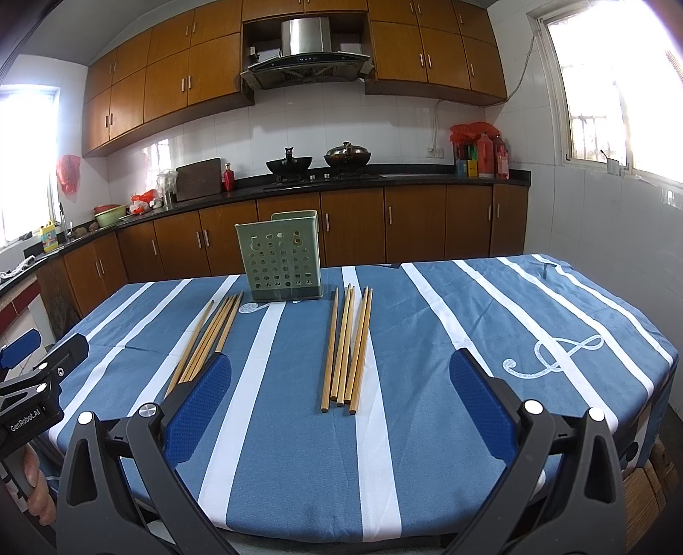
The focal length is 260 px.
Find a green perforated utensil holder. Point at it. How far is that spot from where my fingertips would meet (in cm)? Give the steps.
Where the fingertips would meet: at (343, 350), depth ≈ 12.9 cm
Green perforated utensil holder: at (279, 264), depth ≈ 42.8 cm
Ahead = object depth − fingertip depth = 42.8 − 12.9 = 29.9 cm
Right of the fingertips ≈ -10.3 cm
Down from the fingertips ≈ -5.7 cm
Straight-line distance = √(ahead² + right² + down²) = √(29.9² + (-10.3)² + (-5.7)²) = 32.1 cm
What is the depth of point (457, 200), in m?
1.54
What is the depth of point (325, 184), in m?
1.46
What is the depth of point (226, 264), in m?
1.57
